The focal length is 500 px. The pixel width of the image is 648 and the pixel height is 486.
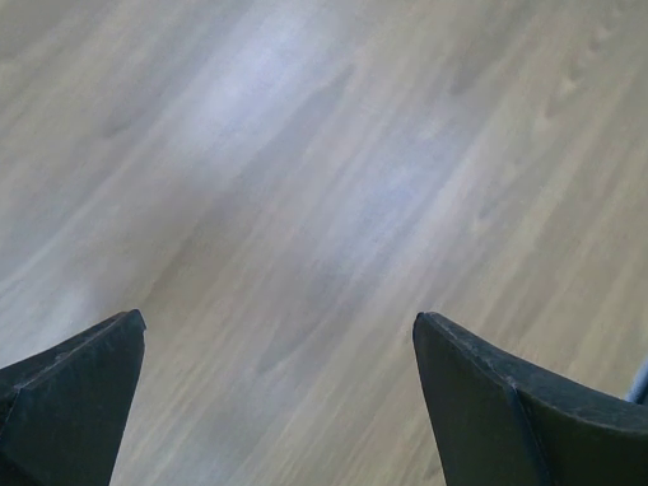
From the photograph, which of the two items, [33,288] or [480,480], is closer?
[480,480]

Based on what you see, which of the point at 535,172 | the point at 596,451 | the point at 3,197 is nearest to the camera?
the point at 596,451

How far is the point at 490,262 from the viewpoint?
0.344 metres

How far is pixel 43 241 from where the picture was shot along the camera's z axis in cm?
25.3

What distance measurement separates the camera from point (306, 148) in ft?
0.991

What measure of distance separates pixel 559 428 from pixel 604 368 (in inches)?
14.07

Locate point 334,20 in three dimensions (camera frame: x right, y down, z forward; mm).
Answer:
(6, -136, 310)

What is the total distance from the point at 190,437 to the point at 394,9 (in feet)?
0.950

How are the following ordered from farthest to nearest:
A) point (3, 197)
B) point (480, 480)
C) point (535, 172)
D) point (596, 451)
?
1. point (535, 172)
2. point (3, 197)
3. point (480, 480)
4. point (596, 451)

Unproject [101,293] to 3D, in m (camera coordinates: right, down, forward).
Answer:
(-0.120, 0.027, 0.261)

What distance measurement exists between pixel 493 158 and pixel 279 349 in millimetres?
193

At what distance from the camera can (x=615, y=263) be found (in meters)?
0.380

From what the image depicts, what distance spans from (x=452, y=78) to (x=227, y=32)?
14.9cm

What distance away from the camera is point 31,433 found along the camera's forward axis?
8.4 cm

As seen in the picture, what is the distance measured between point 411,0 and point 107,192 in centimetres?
22.5

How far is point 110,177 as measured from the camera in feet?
0.868

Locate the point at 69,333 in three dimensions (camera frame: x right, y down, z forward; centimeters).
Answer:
(-13.6, 4.8, 25.5)

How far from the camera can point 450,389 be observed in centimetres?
11.9

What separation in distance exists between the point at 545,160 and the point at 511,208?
0.045m

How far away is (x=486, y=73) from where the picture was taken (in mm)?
346

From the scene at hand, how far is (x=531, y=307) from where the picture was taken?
354 millimetres

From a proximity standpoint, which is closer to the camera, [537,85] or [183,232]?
[183,232]
